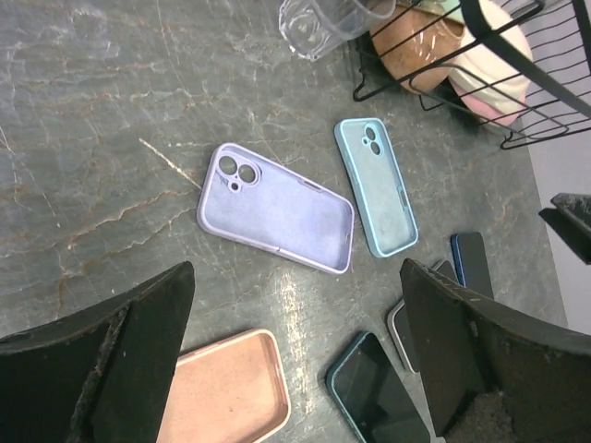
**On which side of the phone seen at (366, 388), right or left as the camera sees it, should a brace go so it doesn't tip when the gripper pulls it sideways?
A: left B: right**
A

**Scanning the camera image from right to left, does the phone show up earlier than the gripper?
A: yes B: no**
A

